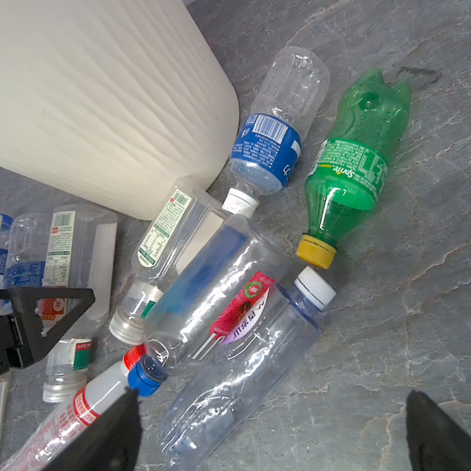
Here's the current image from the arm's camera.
Prompt: If the picture were mirrored horizontally, on which side of the green plastic bottle at pixel (345, 182) would the blue-labelled bottle at pixel (265, 151) show up, left or right?
Response: Right

Prompt: In standard pixel coordinates, does the green plastic bottle at pixel (345, 182) have a larger x-coordinate than the blue-labelled bottle at pixel (265, 151)?
Response: Yes

Prompt: Scanning sideways across the image, starting from which edge, left or right, would the yellow cap at pixel (318, 252) turn up later?
Response: Left

